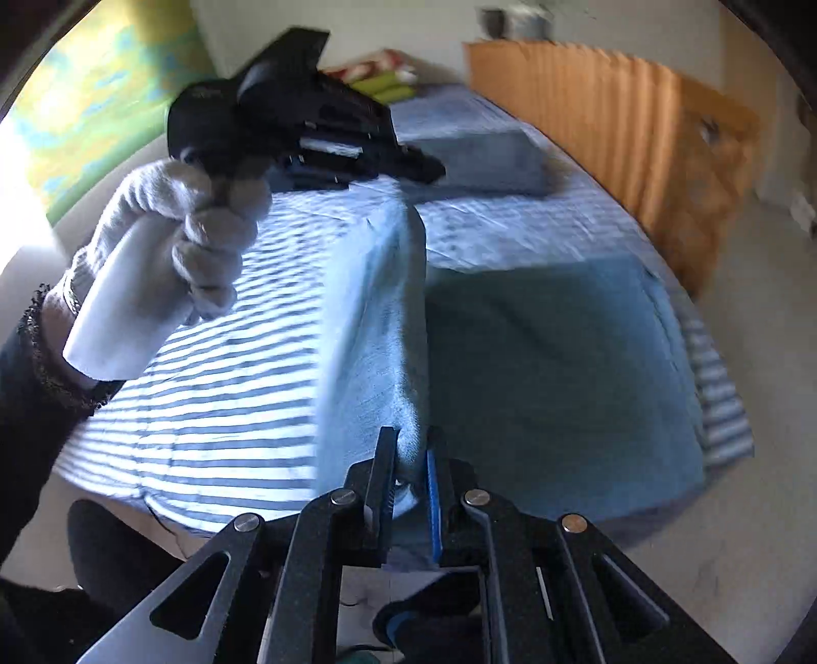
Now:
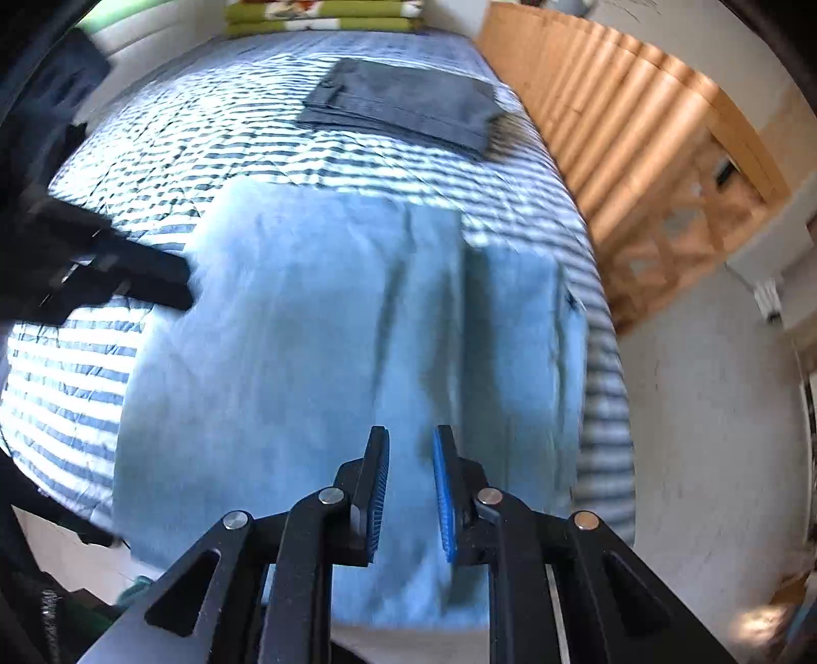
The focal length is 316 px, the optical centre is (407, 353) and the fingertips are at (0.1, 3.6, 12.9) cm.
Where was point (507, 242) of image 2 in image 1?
[597, 256]
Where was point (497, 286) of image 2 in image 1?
[600, 291]
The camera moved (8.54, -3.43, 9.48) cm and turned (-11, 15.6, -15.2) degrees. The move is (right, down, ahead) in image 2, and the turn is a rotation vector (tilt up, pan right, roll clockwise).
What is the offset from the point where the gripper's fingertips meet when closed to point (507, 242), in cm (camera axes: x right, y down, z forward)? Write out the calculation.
Match in image 1: (597, 256)
Lens distortion: too large to triangulate
Estimated depth ≈ 27.6 cm
Right of the camera ≈ 9.5 cm
Down from the camera ≈ -10.5 cm
Offset = (right, down, depth) − fingertips = (9.5, -10.5, 27.6) − (0.1, 3.6, 12.9) = (9.4, -14.1, 14.7) cm
Between the fingers? no
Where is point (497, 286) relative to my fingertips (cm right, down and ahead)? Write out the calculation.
Match in image 1: (600, 291)
Lens distortion: too large to triangulate
Estimated depth ≈ 19.5 cm
Right of the camera ≈ 5.8 cm
Down from the camera ≈ -4.3 cm
Offset = (right, down, depth) − fingertips = (5.8, -4.3, 19.5) − (0.1, 3.6, 12.9) = (5.7, -7.9, 6.6) cm
Between the fingers? no
